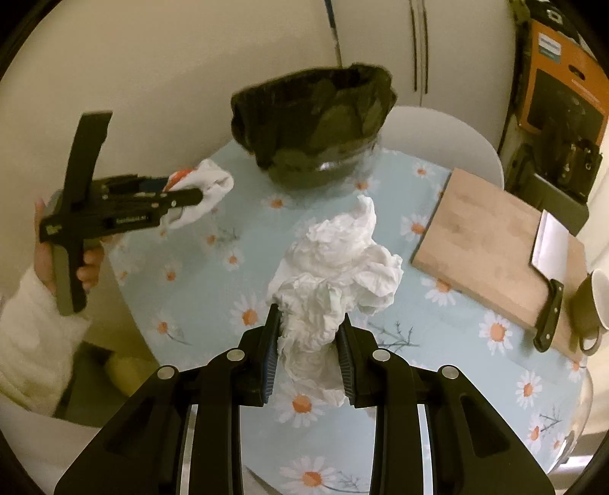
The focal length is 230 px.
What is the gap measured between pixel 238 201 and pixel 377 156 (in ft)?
0.986

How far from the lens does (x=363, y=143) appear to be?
0.307 m

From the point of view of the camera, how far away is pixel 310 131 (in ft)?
0.865

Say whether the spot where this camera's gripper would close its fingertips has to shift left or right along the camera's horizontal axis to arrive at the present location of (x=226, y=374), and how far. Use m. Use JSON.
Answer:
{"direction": "left", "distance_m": 0.026}

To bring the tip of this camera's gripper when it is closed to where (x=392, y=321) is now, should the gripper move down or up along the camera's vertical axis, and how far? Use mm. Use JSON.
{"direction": "down", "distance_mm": 45}

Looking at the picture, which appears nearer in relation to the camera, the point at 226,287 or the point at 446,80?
the point at 226,287

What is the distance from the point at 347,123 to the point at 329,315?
260mm

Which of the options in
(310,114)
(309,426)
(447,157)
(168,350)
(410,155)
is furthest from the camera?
(410,155)

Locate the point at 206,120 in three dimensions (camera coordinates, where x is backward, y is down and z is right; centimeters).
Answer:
(-56.1, -38.5, -28.2)

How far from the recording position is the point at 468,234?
28.2 centimetres

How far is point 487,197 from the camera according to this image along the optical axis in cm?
31.0

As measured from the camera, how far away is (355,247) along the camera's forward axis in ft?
0.368

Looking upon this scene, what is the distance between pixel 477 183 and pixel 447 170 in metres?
0.074

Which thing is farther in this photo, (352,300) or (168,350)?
(168,350)

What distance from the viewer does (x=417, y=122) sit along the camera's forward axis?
0.438 m

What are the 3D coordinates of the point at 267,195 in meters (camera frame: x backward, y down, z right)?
(-0.434, -0.111, -0.069)

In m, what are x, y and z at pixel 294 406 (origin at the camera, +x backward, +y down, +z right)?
(-0.223, 0.172, -0.009)

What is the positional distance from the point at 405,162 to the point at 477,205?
0.577 ft

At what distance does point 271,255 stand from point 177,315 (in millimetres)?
177

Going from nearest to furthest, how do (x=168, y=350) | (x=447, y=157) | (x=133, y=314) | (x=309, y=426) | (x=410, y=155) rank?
1. (x=309, y=426)
2. (x=168, y=350)
3. (x=133, y=314)
4. (x=447, y=157)
5. (x=410, y=155)

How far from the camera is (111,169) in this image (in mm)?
407

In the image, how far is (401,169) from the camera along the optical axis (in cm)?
40.8

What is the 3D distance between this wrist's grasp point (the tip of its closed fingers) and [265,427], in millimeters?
188

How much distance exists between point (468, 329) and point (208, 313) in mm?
352

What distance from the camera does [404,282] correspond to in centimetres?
28.3

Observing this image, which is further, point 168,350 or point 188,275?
point 188,275

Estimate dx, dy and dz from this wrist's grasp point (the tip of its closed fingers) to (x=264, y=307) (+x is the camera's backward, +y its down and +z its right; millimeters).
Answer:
(-173, 35, -52)
